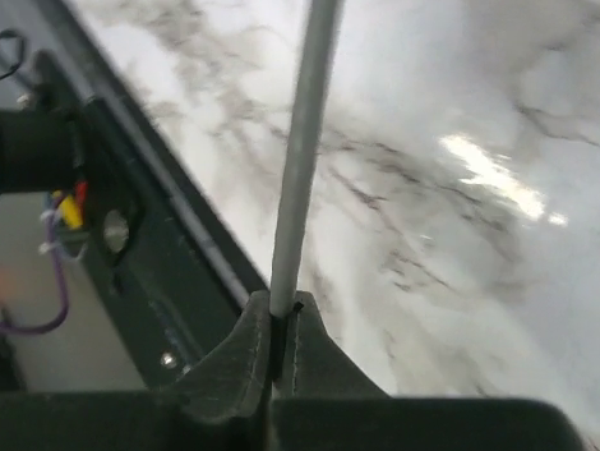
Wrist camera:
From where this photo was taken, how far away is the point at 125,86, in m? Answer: 0.351 m
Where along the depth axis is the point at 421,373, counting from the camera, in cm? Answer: 20.8 cm
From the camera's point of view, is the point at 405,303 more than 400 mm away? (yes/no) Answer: no
